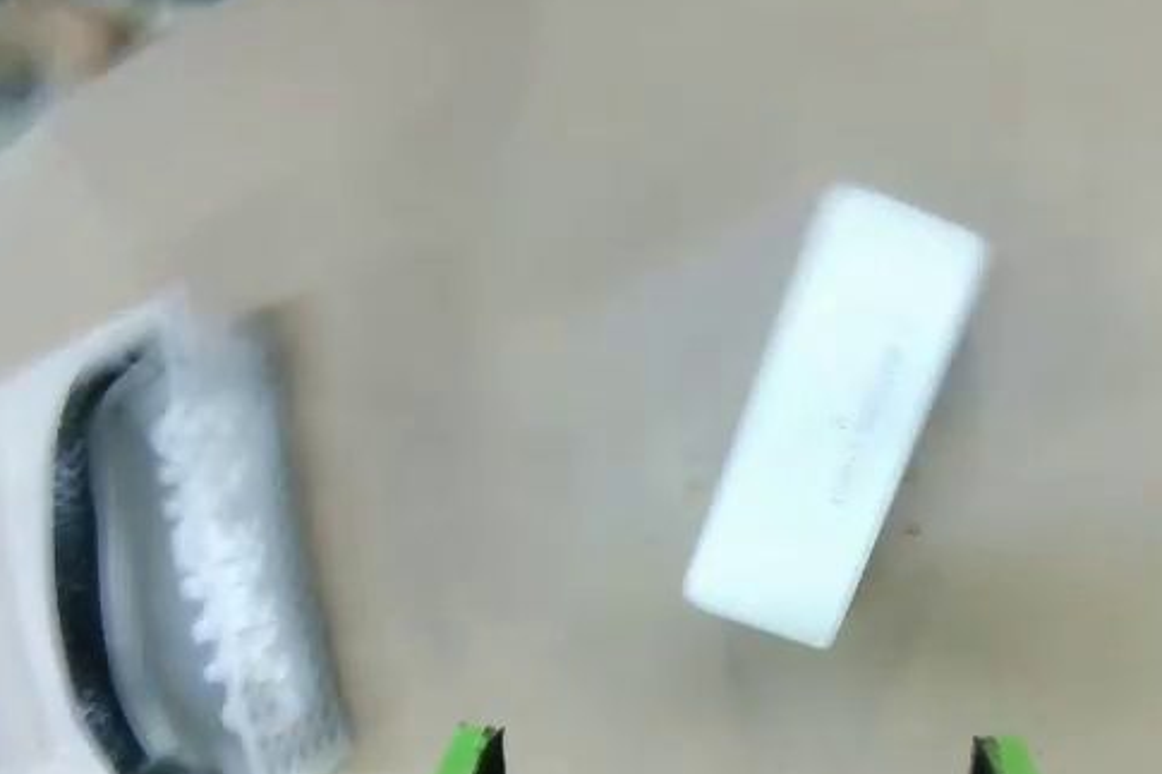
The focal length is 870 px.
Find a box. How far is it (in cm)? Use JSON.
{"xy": [837, 444], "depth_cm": 23.7}
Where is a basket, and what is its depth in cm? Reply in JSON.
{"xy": [252, 590], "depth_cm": 32.6}
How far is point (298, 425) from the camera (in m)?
0.36
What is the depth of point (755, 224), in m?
0.31
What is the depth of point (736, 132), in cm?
30.5
